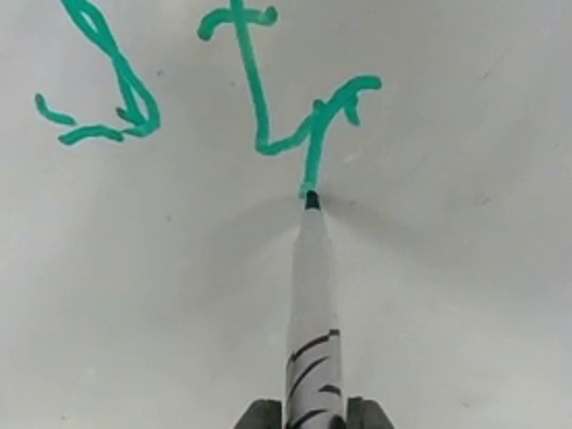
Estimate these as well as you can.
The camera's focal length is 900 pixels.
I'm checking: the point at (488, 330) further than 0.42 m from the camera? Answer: No
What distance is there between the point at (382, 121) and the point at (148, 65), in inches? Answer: I'd say 1.9 in.
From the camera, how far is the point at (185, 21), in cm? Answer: Approximately 17.8 cm.
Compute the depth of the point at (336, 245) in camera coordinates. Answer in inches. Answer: 7.7 in from the camera.
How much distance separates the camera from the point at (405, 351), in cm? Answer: The depth is 20.4 cm.
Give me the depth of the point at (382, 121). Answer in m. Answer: Roughly 0.177 m.
